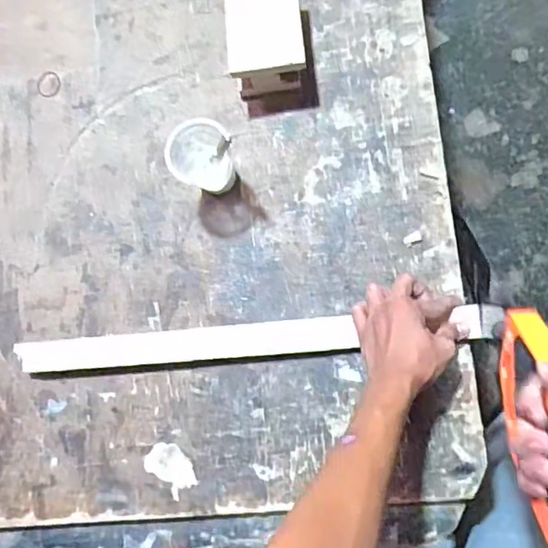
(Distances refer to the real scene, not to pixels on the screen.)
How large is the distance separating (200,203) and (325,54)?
23.8cm

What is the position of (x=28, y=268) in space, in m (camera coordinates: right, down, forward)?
(-0.309, -0.007, 0.689)

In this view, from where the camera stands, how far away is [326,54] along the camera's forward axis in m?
0.67

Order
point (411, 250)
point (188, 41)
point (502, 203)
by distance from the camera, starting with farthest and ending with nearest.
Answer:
point (502, 203) → point (188, 41) → point (411, 250)

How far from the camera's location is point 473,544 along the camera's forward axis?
2.150ft

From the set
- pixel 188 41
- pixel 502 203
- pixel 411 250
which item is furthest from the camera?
pixel 502 203

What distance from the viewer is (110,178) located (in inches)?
26.90

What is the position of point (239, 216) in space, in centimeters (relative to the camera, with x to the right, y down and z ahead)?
(-4.1, -7.0, 66.6)

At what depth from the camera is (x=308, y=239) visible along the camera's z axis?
2.140 ft

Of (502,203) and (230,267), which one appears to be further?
(502,203)

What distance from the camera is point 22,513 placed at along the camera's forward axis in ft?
2.19

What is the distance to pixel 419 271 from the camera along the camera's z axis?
0.63m

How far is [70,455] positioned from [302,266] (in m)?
0.36

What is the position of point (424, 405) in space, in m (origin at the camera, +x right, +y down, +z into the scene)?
(0.169, 0.148, 0.615)

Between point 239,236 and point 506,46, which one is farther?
point 506,46

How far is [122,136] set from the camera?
685mm

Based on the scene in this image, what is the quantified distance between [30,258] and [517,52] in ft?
4.17

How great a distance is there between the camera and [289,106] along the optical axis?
67.0 cm

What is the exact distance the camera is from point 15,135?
0.71 meters

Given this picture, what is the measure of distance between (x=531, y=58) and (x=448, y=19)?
9.11 inches

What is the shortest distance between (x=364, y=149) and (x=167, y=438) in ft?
1.36

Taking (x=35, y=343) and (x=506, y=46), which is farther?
(x=506, y=46)

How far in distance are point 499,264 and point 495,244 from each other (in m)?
0.05
